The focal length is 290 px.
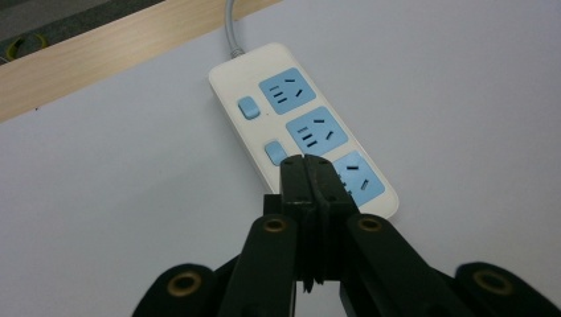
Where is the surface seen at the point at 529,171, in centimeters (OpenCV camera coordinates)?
(20.0, 1.0, 22.9)

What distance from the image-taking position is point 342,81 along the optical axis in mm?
262

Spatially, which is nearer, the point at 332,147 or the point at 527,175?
the point at 332,147

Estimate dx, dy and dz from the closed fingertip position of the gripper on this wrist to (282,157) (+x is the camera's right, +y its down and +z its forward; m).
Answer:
(-0.008, -0.008, 0.084)

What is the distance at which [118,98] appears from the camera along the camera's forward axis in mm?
254

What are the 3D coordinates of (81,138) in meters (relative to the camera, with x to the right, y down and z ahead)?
(-0.166, -0.017, 0.238)

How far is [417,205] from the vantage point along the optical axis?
216mm

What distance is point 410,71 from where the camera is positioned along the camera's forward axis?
0.878ft

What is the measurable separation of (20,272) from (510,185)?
1.195ft

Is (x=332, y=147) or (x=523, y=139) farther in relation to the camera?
(x=523, y=139)

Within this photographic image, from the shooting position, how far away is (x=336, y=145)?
0.200 m

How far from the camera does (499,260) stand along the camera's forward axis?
0.658 ft

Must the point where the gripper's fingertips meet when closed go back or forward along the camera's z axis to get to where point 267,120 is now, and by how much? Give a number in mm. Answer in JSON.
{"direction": "forward", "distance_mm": 95}

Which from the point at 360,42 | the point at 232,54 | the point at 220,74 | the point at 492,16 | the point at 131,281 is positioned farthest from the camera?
the point at 492,16

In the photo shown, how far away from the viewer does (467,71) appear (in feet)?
0.887

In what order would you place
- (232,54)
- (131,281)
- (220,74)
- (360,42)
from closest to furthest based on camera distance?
(131,281), (220,74), (232,54), (360,42)

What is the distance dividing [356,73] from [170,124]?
0.568ft

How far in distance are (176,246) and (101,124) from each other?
12.7 cm

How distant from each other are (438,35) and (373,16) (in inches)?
2.67

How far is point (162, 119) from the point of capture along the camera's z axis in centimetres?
24.5

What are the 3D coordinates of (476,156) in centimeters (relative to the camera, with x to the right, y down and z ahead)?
(16.1, -0.2, 23.4)

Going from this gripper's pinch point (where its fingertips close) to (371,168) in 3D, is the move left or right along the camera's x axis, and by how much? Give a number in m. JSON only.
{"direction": "right", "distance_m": 0.051}

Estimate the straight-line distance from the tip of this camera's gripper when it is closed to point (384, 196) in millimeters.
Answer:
94

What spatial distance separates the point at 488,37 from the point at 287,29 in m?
0.205

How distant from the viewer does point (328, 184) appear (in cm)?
9.1

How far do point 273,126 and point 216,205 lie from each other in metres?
0.073
